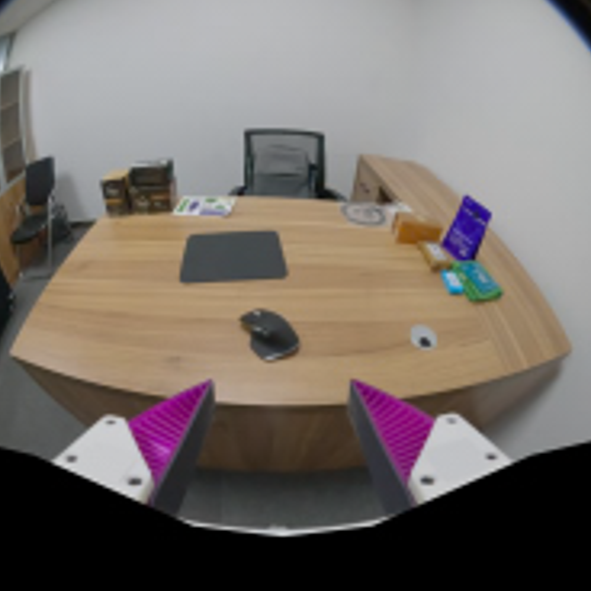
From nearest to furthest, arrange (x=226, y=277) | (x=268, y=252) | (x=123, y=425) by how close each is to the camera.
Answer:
(x=123, y=425)
(x=226, y=277)
(x=268, y=252)

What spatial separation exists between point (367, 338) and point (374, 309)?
0.280 ft

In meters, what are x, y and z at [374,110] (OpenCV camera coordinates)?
(0.586, -1.316, 1.647)

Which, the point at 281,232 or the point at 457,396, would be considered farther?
the point at 281,232

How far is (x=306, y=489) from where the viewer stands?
912 mm

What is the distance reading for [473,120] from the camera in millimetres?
1022

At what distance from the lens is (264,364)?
19.03 inches

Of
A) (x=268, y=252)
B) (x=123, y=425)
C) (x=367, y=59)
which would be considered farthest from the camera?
(x=367, y=59)

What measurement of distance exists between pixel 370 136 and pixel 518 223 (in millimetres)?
1319

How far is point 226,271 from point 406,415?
0.586 m

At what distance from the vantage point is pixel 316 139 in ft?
4.323

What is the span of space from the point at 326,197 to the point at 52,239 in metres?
2.366

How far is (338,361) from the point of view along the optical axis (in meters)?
0.502

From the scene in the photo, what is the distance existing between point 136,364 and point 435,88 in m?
2.073

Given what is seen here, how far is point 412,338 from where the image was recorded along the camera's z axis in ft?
1.806

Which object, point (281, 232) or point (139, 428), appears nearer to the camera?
point (139, 428)

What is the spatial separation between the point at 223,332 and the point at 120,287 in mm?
294

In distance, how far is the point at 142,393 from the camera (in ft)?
1.334

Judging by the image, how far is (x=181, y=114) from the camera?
1559mm

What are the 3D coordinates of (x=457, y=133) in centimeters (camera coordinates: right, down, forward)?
(93.8, -90.0, 119.2)

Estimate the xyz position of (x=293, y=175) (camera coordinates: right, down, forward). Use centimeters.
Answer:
(-0.4, -58.0, 127.4)

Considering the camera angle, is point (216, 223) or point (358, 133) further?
point (358, 133)

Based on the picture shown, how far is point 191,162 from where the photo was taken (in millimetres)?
1826
